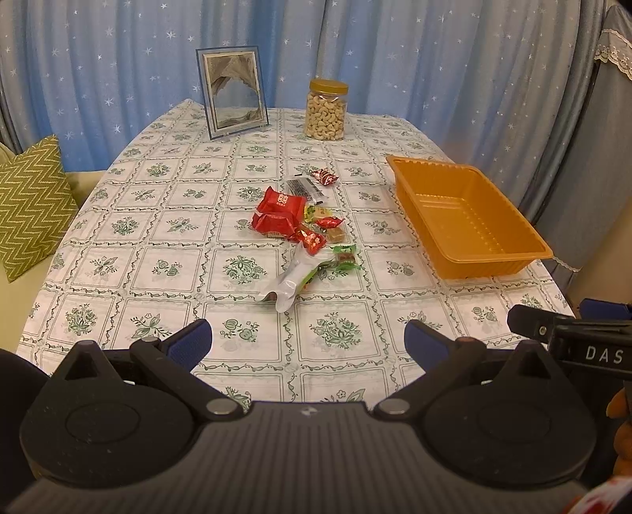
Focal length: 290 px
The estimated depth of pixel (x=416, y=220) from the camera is 42.5 centimeters.
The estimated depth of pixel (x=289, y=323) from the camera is 30.6 centimeters.
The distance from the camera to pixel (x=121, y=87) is 75.4 centimeters.
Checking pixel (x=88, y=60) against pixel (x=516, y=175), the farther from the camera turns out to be pixel (x=516, y=175).
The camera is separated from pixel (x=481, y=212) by 48.9 centimeters.
